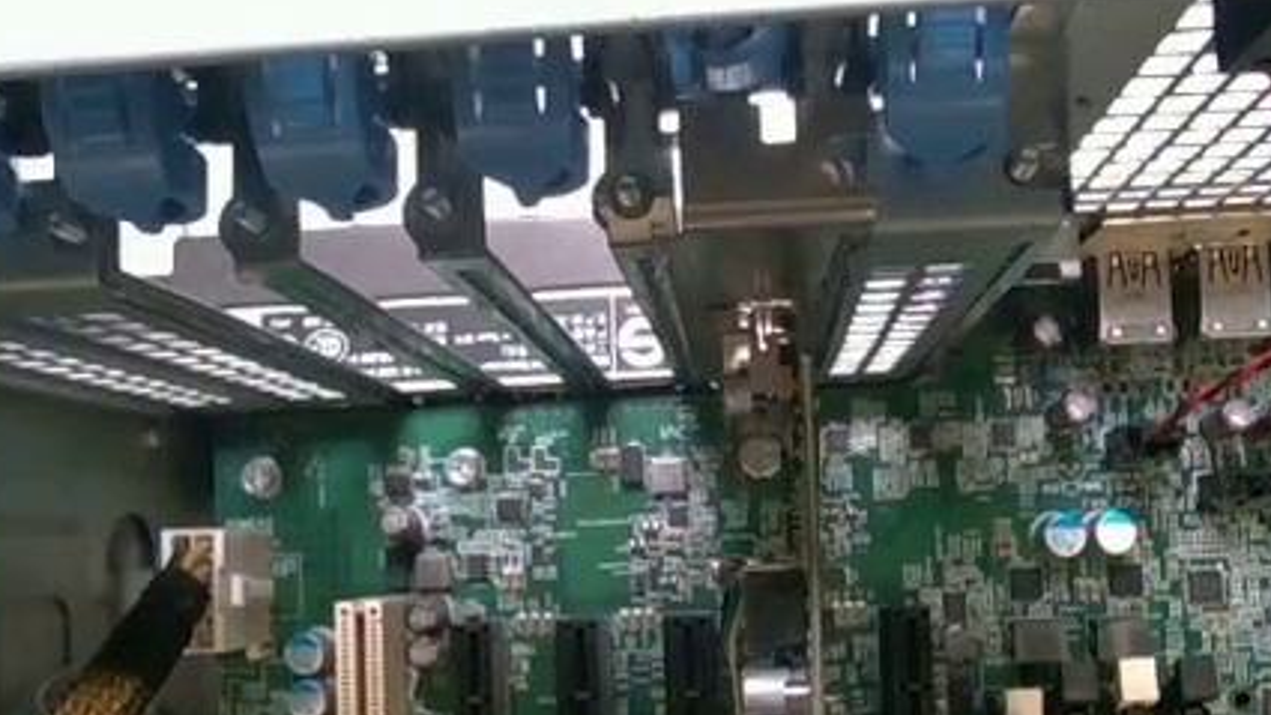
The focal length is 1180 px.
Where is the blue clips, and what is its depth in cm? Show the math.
Location: (512, 121)
Opposite edges: (457, 130), (582, 114)
Span in the image = √((582 - 457)² + (130 - 114)²) = 126 px
Actual span ≈ 1.2 cm
Distance = focal length × actual span / span in the image = 1180 × 1.2 / 126 = 11.2 cm
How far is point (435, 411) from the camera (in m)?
0.23
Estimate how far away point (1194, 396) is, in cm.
20.9
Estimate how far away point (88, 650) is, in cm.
20.5
